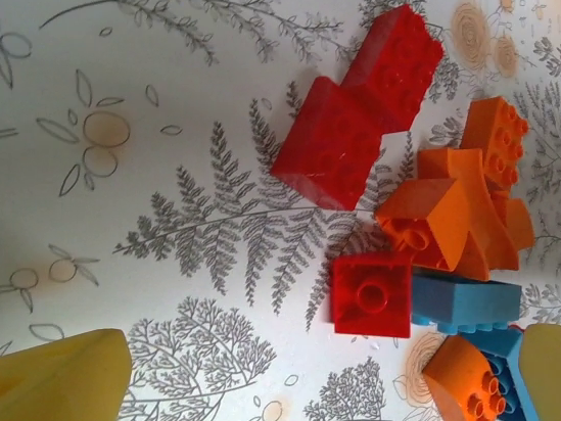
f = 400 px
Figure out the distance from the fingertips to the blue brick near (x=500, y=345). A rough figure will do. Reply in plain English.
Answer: The gap from the gripper tips to the blue brick near (x=500, y=345) is around 0.16m.
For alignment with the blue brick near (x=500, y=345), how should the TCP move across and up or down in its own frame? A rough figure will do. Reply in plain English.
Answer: Aligning the claw with the blue brick near (x=500, y=345) in the gripper's frame takes 0.10m to the right and 0.09m down.
